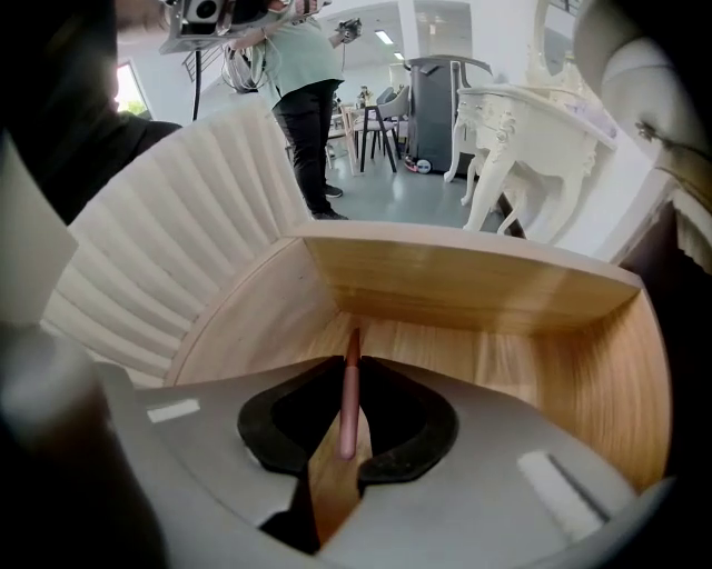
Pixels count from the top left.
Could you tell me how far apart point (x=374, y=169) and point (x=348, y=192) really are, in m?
0.535 m
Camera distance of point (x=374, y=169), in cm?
158.2 cm
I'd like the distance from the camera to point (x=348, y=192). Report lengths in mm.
1356 mm
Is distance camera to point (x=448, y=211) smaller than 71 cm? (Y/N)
N
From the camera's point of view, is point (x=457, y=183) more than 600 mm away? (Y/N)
Y
